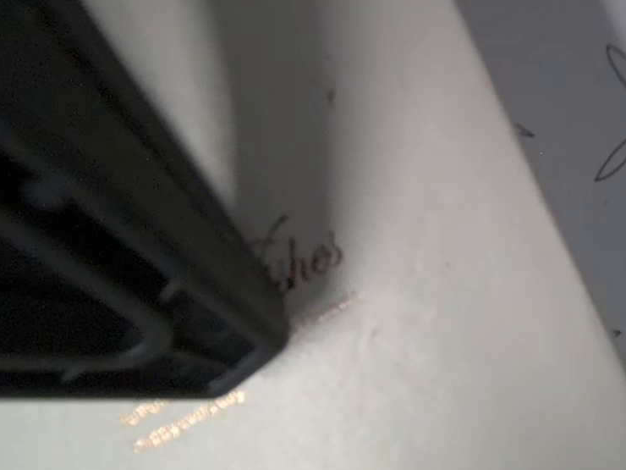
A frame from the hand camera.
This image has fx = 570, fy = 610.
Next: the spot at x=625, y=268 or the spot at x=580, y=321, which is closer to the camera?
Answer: the spot at x=580, y=321
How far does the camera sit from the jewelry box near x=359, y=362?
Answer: ~80 mm
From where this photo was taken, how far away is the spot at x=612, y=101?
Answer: ~96 mm
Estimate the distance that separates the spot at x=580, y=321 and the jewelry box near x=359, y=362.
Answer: ~31 mm
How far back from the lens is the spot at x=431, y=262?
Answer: ~76 mm
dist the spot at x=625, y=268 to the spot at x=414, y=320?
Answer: ~49 mm
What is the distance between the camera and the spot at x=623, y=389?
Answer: ~67 mm
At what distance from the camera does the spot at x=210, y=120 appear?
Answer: ~84 mm
